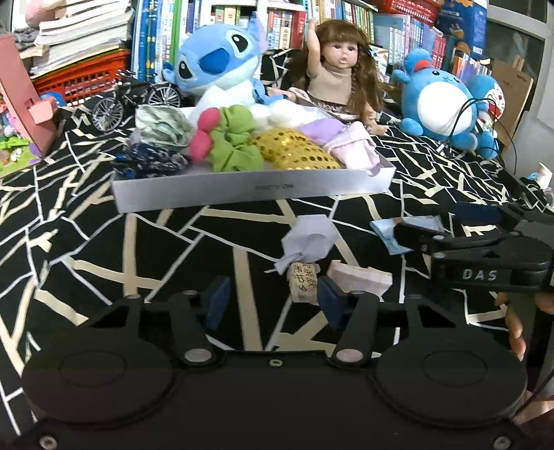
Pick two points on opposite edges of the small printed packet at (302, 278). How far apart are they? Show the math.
Real size: about 2.8 cm
Edges: (301, 302), (303, 263)
Size in pixels = sqrt((303 - 301)^2 + (302 - 263)^2) = 39 px
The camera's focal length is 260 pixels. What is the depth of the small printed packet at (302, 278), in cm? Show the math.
Distance from the camera = focal length * real size / size in pixels = 260 * 2.8 / 39 = 18.7 cm
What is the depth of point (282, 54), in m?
0.474
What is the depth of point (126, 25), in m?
0.303
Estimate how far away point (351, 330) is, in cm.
6.9
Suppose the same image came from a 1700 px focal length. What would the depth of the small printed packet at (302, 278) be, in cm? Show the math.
Distance from the camera = focal length * real size / size in pixels = 1700 * 2.8 / 39 = 122.1 cm
